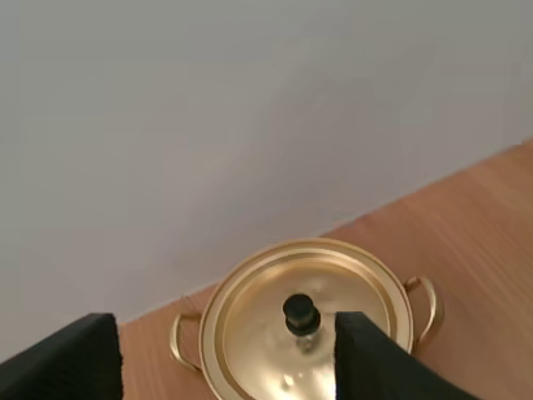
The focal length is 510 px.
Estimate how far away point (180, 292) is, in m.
0.532
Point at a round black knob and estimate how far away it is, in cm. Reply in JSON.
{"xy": [301, 312], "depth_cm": 37.9}
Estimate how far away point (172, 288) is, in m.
0.522
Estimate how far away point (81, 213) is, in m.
0.419
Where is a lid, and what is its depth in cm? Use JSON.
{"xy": [266, 334], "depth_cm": 40.0}
